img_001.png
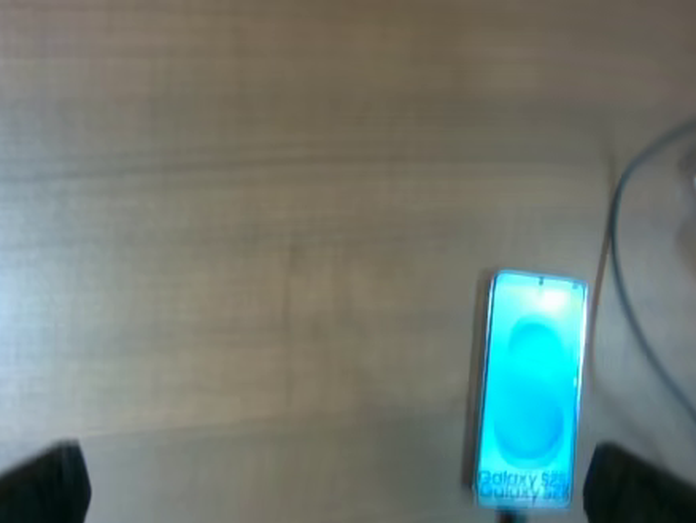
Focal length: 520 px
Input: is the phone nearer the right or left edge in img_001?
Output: right
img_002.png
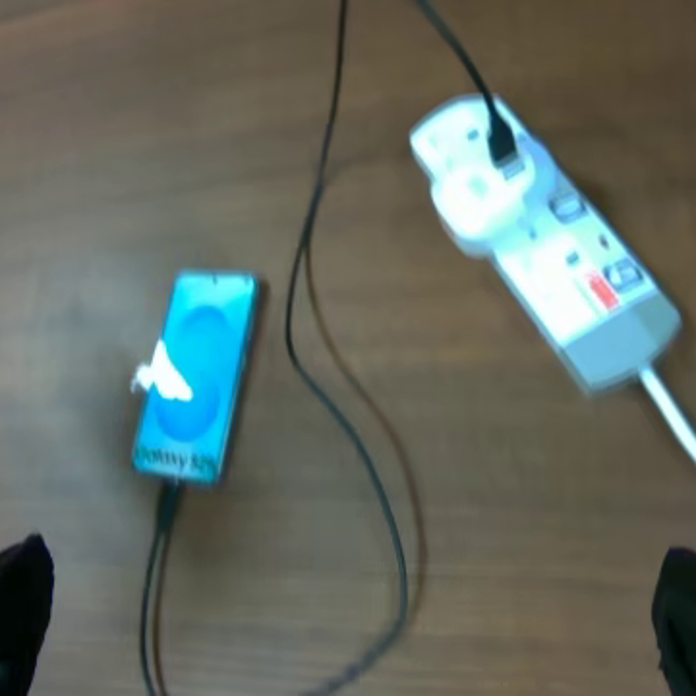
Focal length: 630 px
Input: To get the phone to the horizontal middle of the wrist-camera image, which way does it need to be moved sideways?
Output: right
